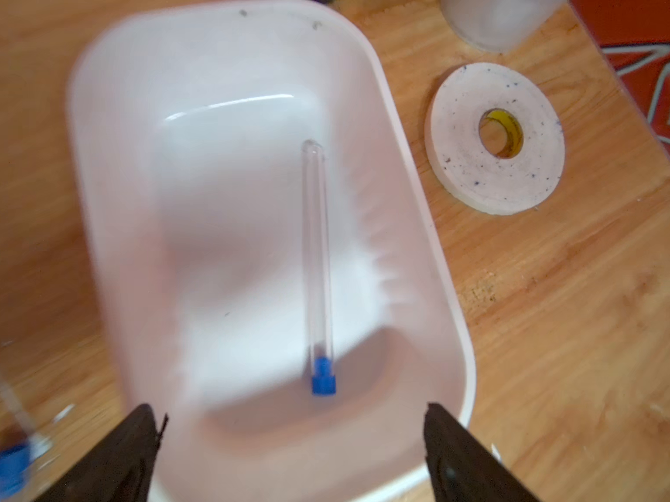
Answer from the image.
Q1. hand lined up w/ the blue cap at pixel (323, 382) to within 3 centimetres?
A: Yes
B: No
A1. B

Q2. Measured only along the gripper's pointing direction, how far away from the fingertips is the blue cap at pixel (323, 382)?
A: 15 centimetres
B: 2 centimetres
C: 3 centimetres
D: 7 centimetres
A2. D

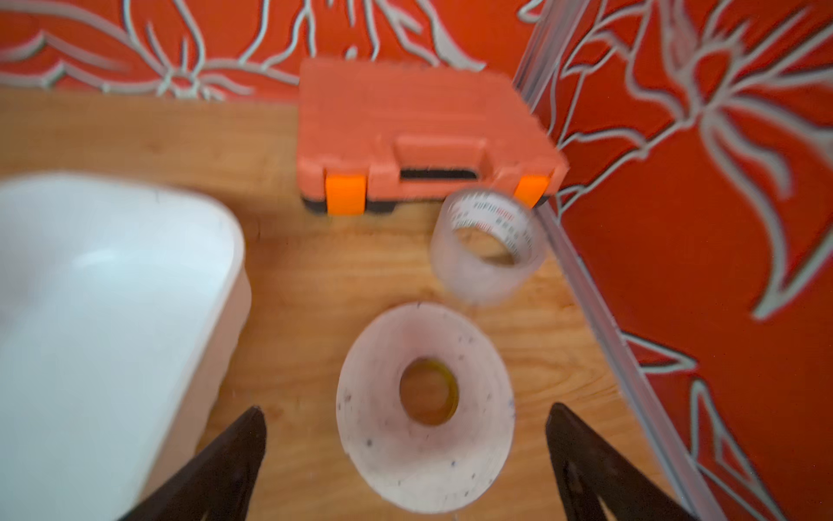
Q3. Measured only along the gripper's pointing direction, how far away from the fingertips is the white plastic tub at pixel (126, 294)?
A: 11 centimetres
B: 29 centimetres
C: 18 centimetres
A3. A

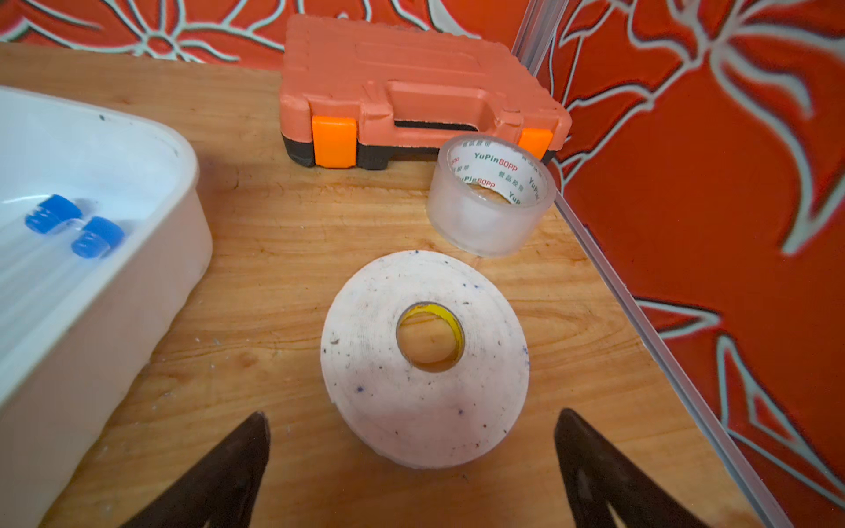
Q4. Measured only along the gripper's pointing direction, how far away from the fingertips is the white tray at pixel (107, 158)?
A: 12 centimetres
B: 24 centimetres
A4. A

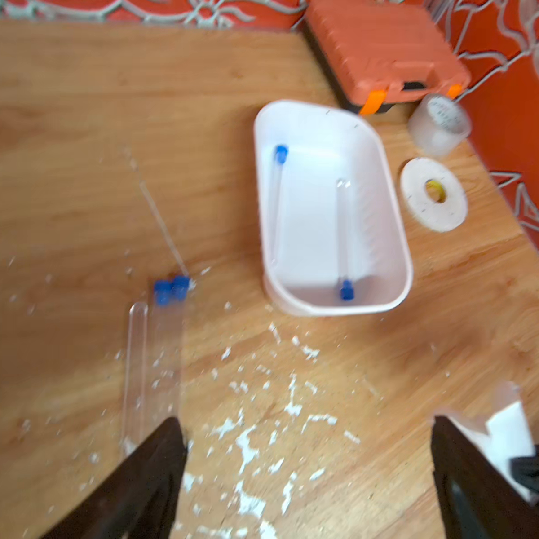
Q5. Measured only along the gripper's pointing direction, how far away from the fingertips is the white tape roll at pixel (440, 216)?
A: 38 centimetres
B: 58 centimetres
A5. A

